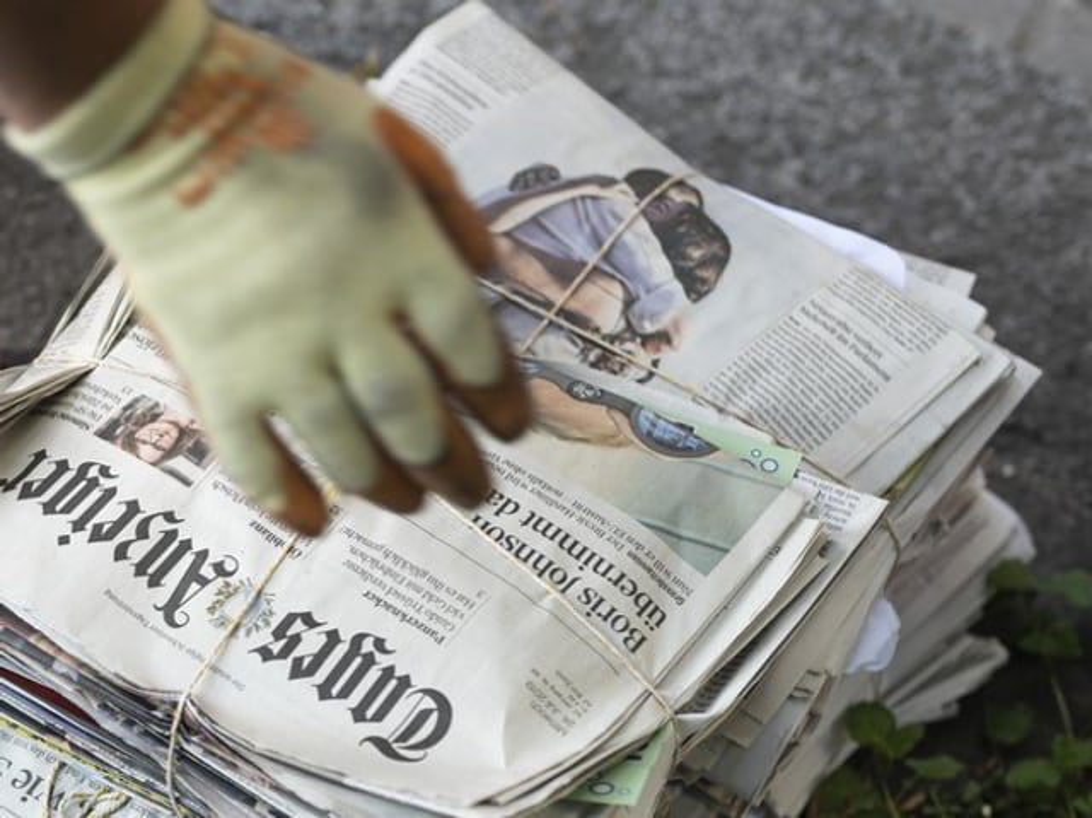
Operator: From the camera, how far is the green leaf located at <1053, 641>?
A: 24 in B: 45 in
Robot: B
